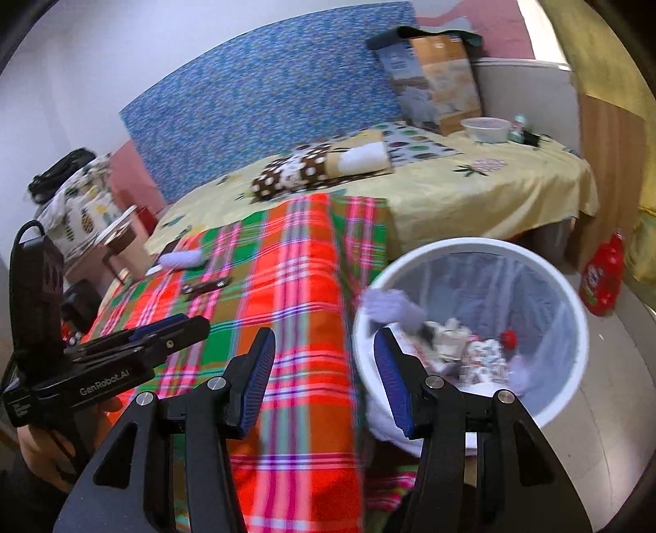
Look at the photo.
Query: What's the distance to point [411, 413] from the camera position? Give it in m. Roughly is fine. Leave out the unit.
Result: 0.06
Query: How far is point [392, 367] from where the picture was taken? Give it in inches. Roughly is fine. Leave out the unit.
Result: 3
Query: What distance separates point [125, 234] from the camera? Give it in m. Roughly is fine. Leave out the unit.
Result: 0.46
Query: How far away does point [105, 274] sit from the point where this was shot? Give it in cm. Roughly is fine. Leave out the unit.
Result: 96
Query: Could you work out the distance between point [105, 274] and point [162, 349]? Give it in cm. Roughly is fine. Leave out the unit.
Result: 131
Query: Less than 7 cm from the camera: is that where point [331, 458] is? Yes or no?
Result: No.
